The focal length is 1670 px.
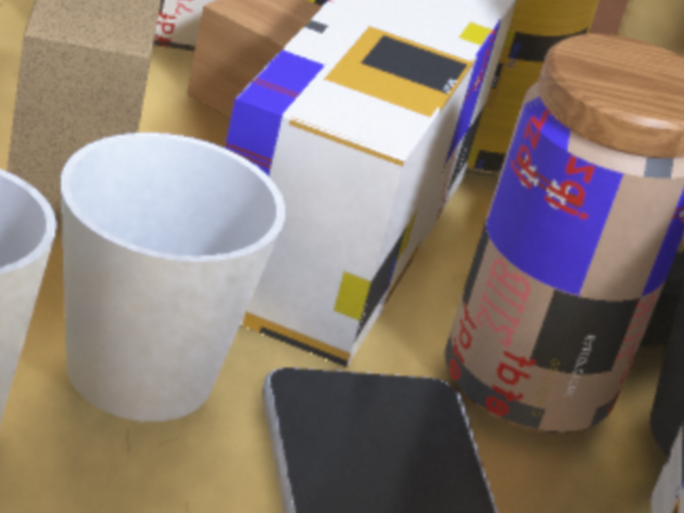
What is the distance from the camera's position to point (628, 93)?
1.919 feet

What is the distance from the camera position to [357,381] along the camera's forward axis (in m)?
0.640

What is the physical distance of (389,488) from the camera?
594 mm

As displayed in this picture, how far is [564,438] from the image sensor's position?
0.653 metres

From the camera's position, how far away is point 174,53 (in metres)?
0.839

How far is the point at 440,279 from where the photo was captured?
724 mm

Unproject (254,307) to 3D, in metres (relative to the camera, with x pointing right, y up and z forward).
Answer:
(-0.035, -0.020, 0.659)

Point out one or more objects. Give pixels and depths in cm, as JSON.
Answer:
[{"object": "box", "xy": [366, 142], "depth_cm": 60.8}]

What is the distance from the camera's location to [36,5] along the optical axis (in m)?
0.669

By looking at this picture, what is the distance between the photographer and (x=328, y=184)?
2.034ft
